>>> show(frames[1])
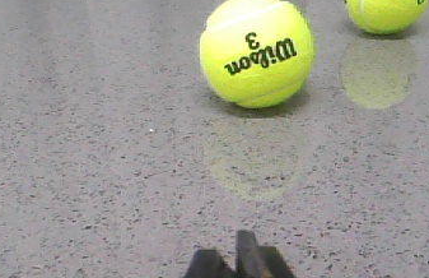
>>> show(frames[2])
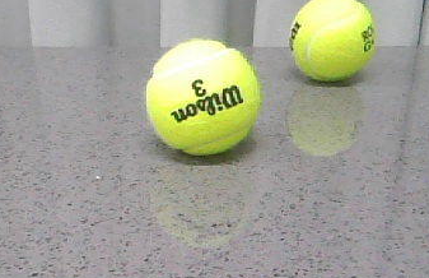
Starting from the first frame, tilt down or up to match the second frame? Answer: Up.
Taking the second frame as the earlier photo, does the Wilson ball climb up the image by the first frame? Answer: Yes.
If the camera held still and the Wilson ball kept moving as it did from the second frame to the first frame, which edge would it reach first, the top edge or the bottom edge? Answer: The top edge.
